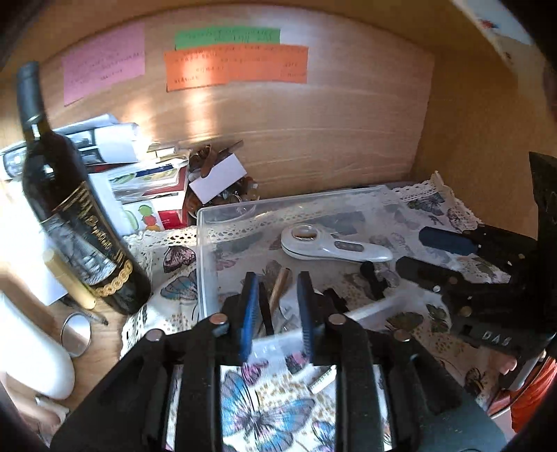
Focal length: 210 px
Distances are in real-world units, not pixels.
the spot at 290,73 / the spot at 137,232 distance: 303 mm.
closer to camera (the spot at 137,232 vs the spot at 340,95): The spot at 137,232.
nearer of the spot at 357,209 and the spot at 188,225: The spot at 188,225.
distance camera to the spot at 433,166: 385 mm.
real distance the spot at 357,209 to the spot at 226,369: 310 mm.
